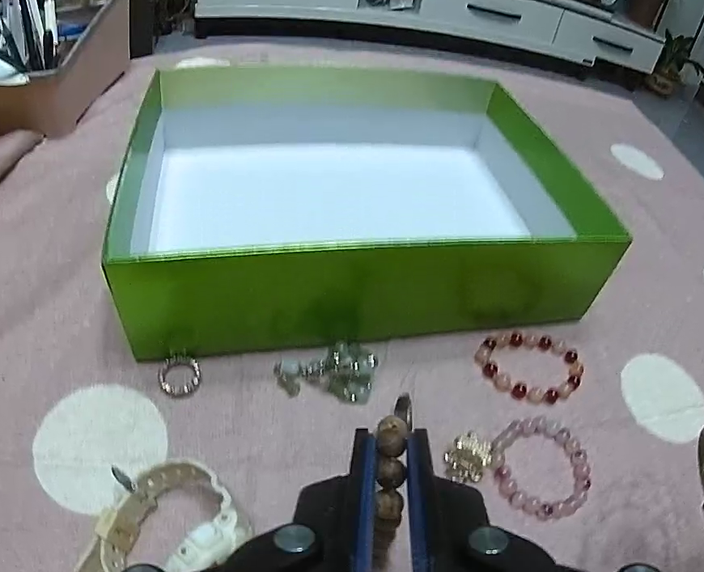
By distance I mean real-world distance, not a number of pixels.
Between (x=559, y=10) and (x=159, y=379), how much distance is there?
2.109m

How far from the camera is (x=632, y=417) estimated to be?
257 millimetres

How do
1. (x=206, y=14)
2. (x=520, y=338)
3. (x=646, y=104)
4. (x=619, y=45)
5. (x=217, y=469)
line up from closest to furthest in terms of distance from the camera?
(x=217, y=469)
(x=520, y=338)
(x=206, y=14)
(x=619, y=45)
(x=646, y=104)

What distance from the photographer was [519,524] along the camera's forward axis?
207 millimetres

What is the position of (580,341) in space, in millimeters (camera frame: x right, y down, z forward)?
(146, 34, 293)

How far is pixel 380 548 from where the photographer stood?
7.54 inches

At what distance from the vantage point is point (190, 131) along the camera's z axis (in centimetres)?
36.5

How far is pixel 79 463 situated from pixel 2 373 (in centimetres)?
7.8

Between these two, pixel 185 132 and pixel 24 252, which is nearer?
pixel 24 252

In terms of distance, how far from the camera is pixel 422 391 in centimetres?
25.5

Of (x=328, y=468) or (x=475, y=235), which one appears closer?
(x=328, y=468)

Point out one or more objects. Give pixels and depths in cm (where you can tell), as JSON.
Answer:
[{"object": "watch", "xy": [170, 524], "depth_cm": 18.9}, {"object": "bead bracelet", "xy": [530, 366]}, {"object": "open box", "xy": [356, 290], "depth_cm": 23.6}, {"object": "small ring", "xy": [180, 374]}]

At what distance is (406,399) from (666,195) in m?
0.411

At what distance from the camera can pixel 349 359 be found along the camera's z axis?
255 millimetres

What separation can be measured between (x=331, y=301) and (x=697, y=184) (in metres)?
0.527

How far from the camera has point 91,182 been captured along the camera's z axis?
0.340 m

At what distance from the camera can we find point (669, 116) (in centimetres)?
195.3

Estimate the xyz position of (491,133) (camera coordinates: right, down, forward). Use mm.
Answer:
(118, -132, 401)
